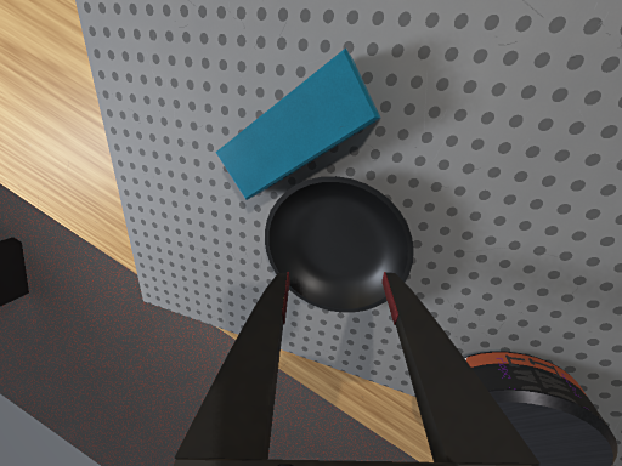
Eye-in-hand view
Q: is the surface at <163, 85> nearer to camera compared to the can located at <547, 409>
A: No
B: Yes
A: A: No
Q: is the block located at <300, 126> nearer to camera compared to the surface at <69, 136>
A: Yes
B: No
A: A: Yes
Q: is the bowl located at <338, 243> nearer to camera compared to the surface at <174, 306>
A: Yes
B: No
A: A: Yes
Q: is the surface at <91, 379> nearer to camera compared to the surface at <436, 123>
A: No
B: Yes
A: A: No
